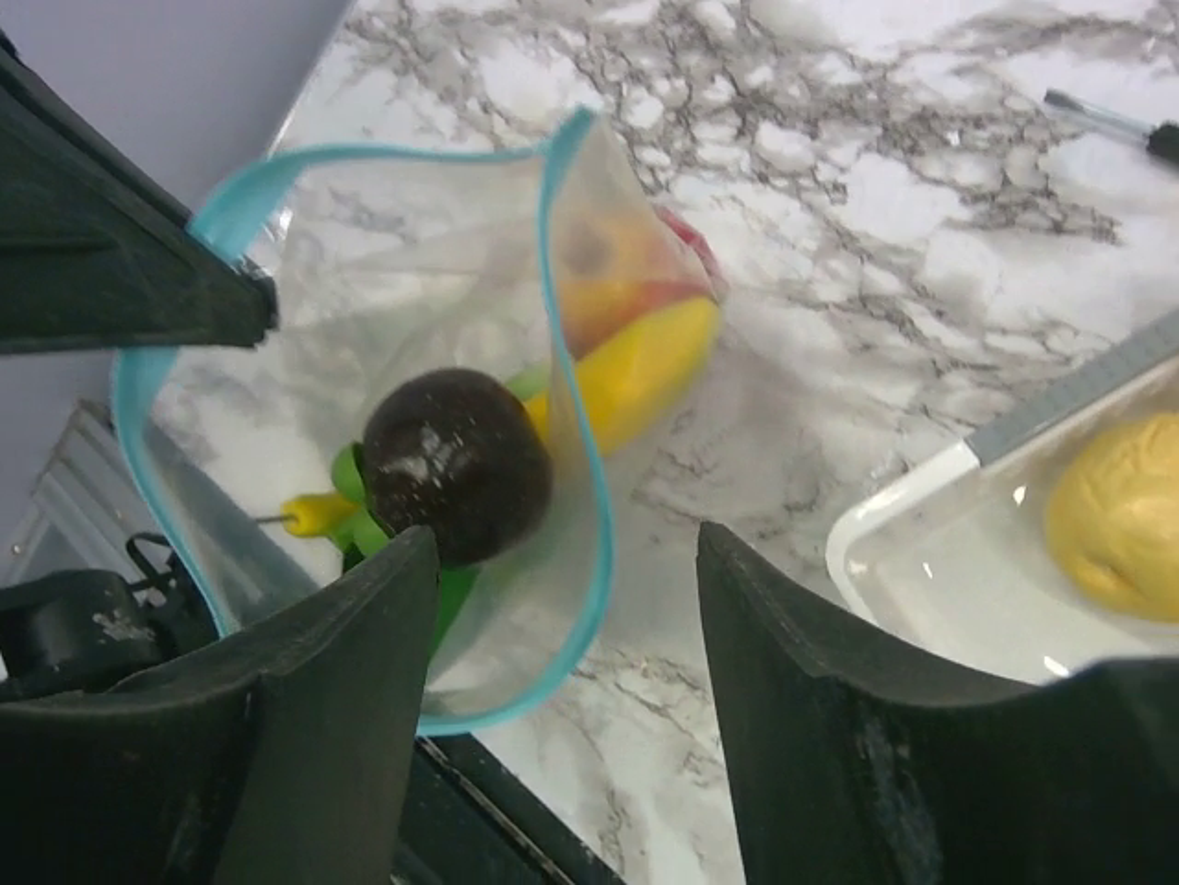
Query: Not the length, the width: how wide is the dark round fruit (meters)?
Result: To grasp the dark round fruit, the gripper must open about 0.054 m.
